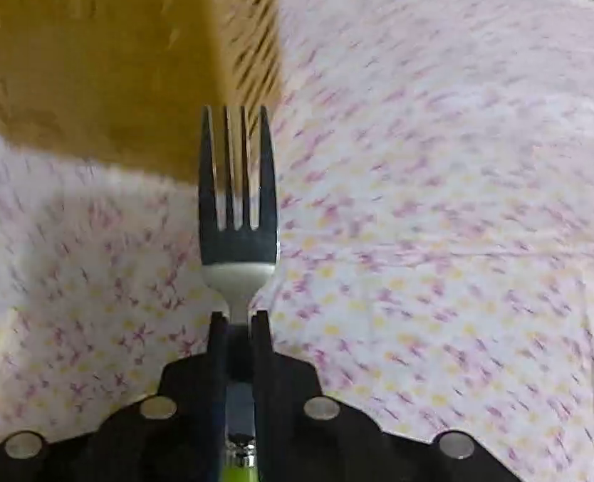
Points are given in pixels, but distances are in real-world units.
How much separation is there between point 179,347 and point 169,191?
2.76 inches

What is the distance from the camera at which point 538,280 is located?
6.50 inches

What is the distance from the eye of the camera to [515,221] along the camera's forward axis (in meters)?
0.177

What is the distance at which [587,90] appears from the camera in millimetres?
215

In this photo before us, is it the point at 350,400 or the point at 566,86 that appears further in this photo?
the point at 566,86

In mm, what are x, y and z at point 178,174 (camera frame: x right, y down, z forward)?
(-52, -29, 186)

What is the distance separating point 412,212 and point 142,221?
11.5 cm

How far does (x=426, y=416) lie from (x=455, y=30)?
214 mm

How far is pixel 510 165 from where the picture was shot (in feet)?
0.624

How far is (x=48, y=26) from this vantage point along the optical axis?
0.415 feet

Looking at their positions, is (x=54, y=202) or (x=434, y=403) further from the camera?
(x=54, y=202)

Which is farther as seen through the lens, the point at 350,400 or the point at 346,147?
the point at 346,147

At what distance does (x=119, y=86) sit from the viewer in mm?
147

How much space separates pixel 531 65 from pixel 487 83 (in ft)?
0.140

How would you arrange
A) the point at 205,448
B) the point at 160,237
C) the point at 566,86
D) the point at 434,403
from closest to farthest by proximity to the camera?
the point at 205,448 → the point at 434,403 → the point at 160,237 → the point at 566,86

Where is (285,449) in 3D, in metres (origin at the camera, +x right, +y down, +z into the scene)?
(-0.001, 0.033, 0.063)

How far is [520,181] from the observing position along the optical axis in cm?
18.6

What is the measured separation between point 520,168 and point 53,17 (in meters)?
0.209

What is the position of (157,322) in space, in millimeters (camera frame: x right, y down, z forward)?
(-52, 32, 160)

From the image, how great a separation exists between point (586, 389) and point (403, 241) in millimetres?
103

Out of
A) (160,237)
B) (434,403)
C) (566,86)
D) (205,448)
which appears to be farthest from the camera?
(566,86)

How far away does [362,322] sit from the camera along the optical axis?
0.526 ft

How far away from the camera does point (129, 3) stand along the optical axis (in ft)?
0.373
